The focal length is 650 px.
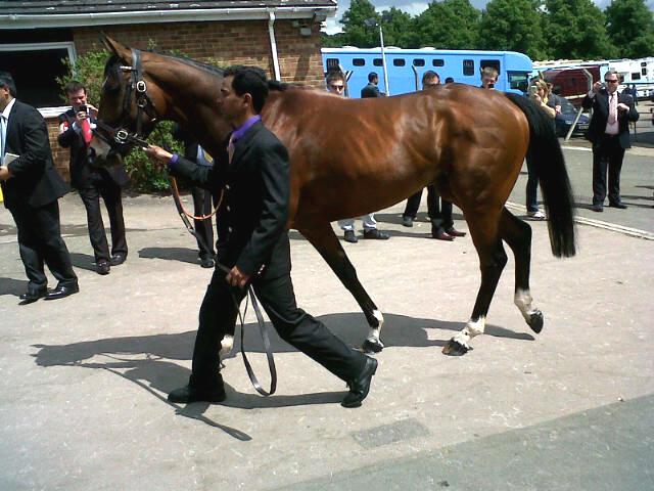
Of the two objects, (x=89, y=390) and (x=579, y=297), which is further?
(x=579, y=297)

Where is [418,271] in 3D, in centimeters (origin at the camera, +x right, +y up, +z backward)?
(96, -27, -681)

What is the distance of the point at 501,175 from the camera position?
15.4 feet

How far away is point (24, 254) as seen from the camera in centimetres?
630

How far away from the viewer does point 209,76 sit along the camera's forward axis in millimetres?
4207

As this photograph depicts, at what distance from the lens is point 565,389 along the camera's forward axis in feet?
13.2

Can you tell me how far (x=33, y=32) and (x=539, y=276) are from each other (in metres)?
10.9

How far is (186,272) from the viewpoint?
707cm

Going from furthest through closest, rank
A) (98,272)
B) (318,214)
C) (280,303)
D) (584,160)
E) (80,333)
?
1. (584,160)
2. (98,272)
3. (80,333)
4. (318,214)
5. (280,303)

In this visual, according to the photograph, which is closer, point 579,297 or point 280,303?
point 280,303

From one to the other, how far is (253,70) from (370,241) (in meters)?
4.90

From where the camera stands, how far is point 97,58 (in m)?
11.7

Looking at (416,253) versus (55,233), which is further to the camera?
(416,253)

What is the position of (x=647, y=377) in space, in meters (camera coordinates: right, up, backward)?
(2.04, -0.84, -4.13)

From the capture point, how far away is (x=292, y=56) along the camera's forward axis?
13773mm

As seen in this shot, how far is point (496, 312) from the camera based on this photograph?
5484 mm

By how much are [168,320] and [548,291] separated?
3.41 m

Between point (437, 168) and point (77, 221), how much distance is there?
7174 millimetres

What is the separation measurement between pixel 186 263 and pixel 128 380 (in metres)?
3.15

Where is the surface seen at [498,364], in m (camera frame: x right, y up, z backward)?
(1.18, -0.82, -4.45)

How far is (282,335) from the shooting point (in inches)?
146

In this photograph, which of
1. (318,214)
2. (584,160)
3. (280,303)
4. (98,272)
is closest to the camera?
(280,303)

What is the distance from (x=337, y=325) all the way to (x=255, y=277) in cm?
186
